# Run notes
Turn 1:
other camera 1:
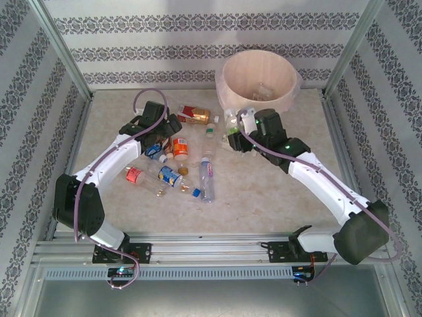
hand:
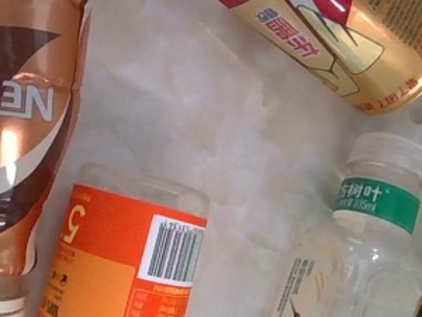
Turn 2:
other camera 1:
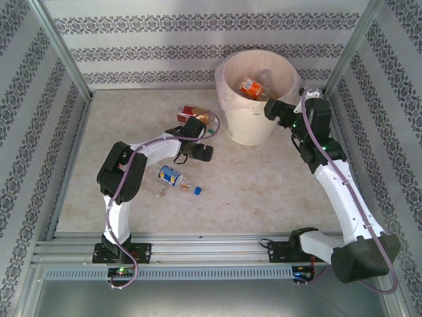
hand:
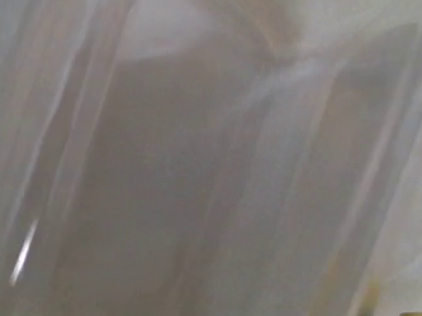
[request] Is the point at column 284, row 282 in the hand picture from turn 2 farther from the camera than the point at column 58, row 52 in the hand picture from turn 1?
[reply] No.
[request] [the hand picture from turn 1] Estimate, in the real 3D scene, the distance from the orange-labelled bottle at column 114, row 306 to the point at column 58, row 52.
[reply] Approx. 9.5 centimetres.
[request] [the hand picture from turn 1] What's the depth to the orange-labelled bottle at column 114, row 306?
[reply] Approx. 20.2 centimetres.
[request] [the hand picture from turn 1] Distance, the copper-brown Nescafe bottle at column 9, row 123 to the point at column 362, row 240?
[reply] Approx. 18.0 centimetres.
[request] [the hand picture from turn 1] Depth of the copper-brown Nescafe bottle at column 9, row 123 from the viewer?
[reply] Approx. 19.2 centimetres.
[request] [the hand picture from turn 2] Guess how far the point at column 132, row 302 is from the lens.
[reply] Approx. 11.1 centimetres.
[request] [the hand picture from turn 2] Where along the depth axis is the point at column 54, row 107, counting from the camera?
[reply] Approx. 10.7 centimetres.
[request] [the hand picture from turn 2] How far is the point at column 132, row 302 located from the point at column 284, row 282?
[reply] Approx. 3.5 centimetres.
